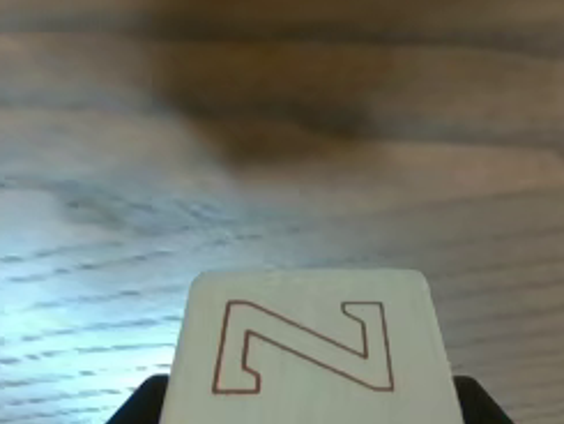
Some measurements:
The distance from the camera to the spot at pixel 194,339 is 8.5 cm.
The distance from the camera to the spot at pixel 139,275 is 14.1 cm.
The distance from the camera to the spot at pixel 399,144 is 13.6 cm.
